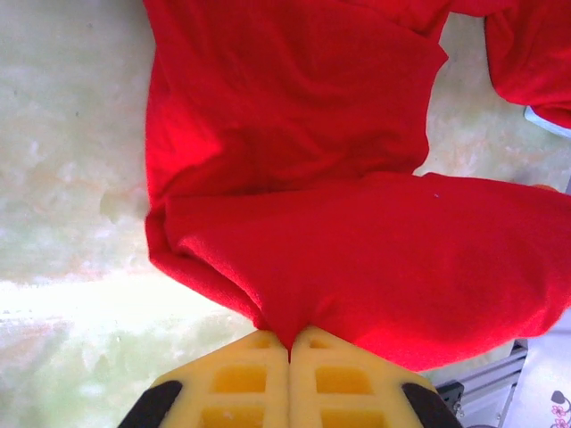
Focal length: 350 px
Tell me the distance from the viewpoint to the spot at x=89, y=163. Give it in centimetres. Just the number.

20.5

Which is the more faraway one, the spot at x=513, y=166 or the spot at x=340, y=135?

spot at x=513, y=166

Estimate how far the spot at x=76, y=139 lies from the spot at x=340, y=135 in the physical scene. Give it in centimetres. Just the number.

18.4

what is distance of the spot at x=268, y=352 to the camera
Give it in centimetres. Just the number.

7.5

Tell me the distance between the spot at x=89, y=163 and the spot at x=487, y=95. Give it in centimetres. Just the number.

39.7

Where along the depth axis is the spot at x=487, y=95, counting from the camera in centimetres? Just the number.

38.5

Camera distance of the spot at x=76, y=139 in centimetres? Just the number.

19.8

